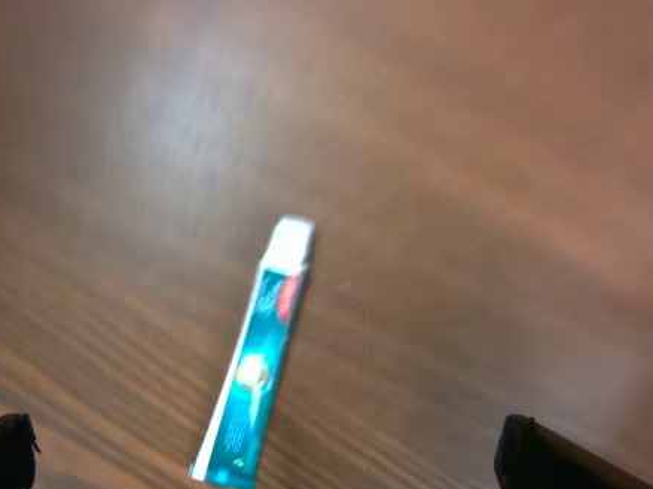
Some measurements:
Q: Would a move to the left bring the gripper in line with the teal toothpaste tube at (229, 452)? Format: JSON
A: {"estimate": true}
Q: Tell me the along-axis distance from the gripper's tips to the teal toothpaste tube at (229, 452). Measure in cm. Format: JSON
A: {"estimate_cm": 11.1}
